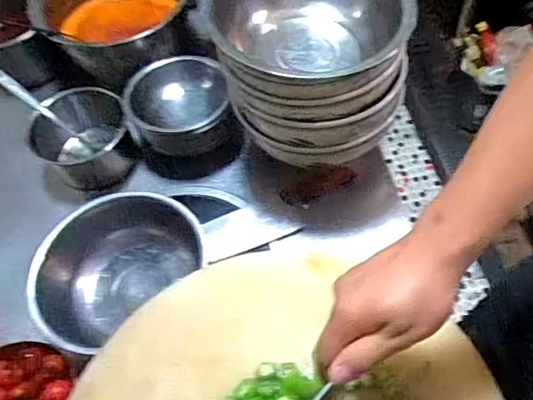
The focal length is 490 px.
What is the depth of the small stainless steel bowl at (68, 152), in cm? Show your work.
Edge pixels: (26, 140), (131, 140)
Real size ~ 17.1 cm
Size in pixels = 131 - 26 = 105 px
Depth = focal length * real size / size in pixels = 490 * 17.1 / 105 = 79.8 cm
